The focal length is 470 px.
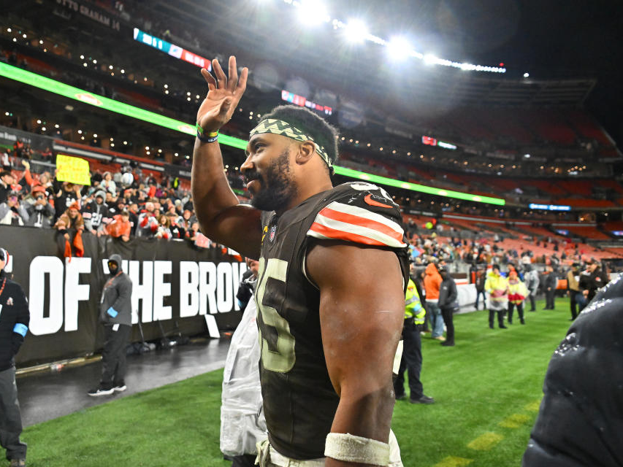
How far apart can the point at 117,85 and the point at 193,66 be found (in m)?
6.31

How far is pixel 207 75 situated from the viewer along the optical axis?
2.05 meters

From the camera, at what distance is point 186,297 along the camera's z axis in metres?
10.6

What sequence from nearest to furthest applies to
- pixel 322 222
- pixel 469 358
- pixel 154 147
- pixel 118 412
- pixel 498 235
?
pixel 322 222, pixel 118 412, pixel 469 358, pixel 154 147, pixel 498 235

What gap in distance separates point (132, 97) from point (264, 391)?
33.8 meters

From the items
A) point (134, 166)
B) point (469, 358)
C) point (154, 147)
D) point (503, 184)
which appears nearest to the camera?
point (469, 358)

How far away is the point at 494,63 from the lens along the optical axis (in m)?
56.5

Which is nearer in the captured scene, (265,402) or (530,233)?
(265,402)

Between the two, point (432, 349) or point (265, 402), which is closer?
point (265, 402)

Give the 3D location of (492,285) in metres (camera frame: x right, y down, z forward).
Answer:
(5.26, 1.52, 13.68)

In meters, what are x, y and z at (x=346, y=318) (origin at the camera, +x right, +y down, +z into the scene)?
(0.09, 0.22, 1.23)

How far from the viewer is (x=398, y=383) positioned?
684cm

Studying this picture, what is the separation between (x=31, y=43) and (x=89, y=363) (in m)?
25.1

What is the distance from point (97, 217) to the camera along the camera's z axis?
11.0 m

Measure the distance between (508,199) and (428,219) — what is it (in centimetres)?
1330

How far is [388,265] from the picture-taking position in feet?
4.26

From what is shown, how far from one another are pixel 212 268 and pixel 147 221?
1917 mm

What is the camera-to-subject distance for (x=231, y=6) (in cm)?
3834

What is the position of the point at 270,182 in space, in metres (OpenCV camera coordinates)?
(-0.15, -0.19, 1.71)

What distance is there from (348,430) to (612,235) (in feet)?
216

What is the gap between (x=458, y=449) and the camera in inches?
192

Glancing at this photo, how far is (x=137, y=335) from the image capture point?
9349 mm

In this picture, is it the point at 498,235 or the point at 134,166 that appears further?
the point at 498,235
